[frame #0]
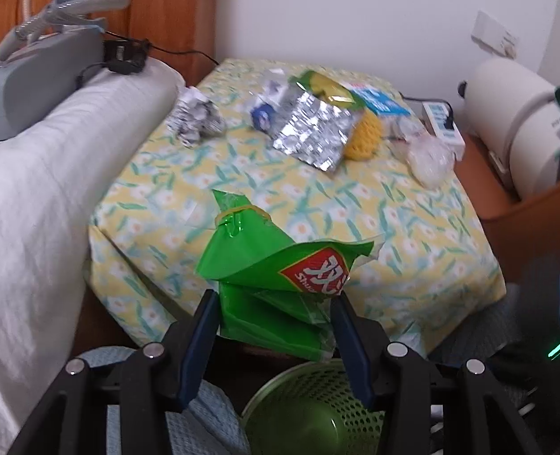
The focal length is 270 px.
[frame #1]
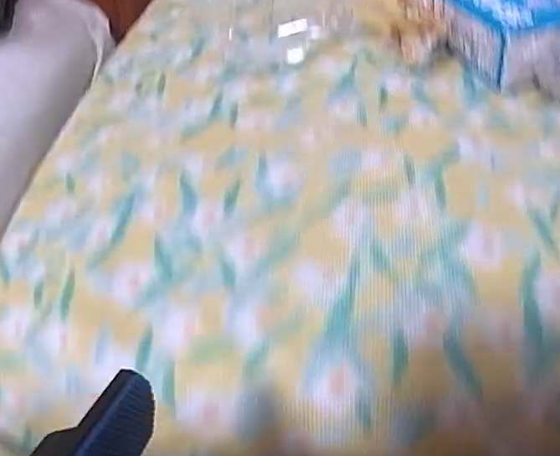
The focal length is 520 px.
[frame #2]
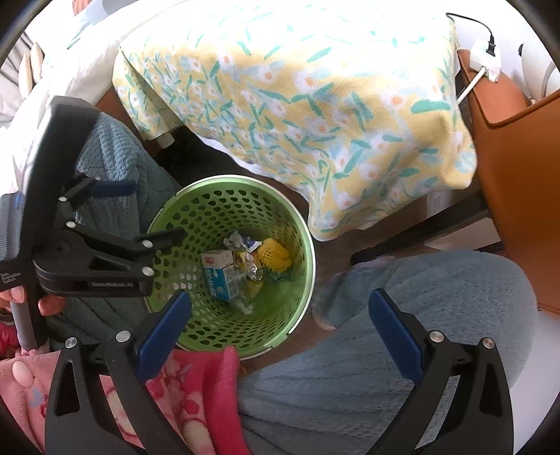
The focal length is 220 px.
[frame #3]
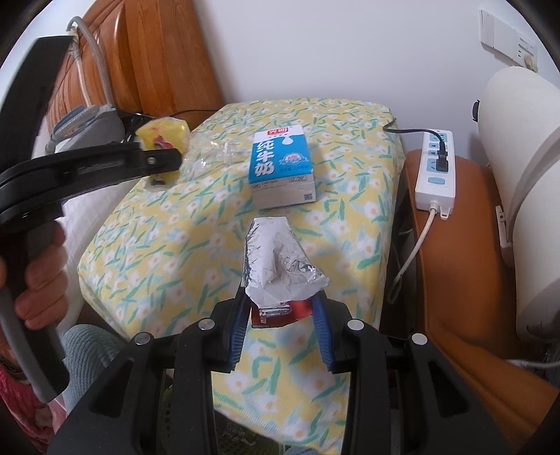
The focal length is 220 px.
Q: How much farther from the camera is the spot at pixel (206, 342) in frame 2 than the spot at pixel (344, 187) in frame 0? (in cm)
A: 4.0 cm
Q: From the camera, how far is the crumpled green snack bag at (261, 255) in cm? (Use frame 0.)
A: 11.4 cm
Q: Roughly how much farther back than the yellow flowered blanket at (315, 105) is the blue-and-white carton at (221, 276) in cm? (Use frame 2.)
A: 31.6 cm
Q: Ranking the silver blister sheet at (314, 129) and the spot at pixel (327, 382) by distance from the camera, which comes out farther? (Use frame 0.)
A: the spot at pixel (327, 382)
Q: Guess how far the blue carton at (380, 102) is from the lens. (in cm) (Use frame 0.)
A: 32.9 cm
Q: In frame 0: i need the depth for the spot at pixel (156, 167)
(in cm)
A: 24.5 cm
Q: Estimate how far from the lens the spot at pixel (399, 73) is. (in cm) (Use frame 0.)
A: 56.8 cm
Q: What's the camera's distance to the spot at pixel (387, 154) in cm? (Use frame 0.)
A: 31.2 cm
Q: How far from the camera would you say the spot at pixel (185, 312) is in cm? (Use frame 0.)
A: 28.8 cm
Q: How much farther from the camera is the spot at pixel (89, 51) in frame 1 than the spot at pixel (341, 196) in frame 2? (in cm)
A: 21.8 cm
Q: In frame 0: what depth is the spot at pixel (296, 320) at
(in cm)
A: 11.6 cm
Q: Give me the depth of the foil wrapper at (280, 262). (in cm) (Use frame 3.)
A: 10.3 cm
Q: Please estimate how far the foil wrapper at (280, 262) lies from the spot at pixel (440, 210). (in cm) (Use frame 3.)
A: 24.6 cm
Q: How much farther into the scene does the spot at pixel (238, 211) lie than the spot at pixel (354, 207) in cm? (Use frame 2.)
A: 22.8 cm
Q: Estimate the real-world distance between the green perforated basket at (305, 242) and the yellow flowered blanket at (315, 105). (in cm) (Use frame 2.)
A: 17.9 cm
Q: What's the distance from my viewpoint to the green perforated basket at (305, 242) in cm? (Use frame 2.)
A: 27.6 cm
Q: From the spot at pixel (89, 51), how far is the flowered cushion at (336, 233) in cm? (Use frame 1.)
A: 29.3 cm
